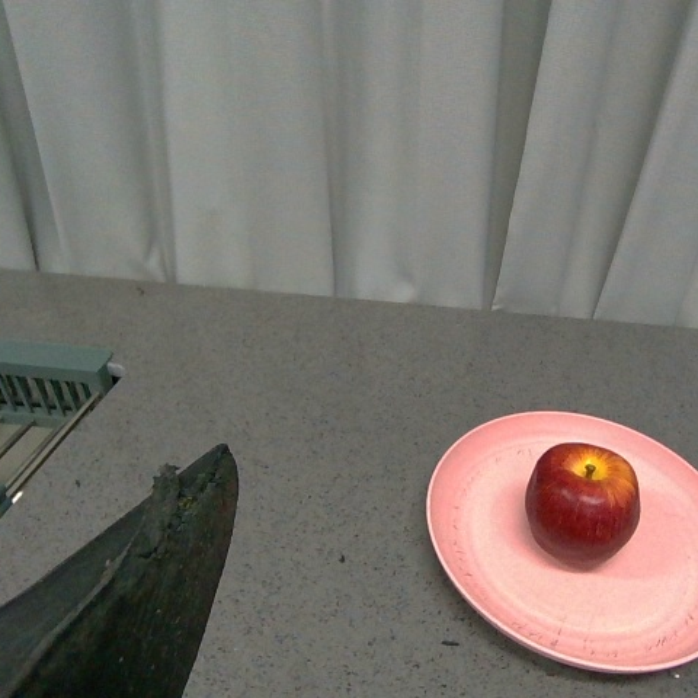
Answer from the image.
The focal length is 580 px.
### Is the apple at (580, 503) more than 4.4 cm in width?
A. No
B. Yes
B

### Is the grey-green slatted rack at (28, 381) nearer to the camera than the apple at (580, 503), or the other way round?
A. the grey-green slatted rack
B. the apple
B

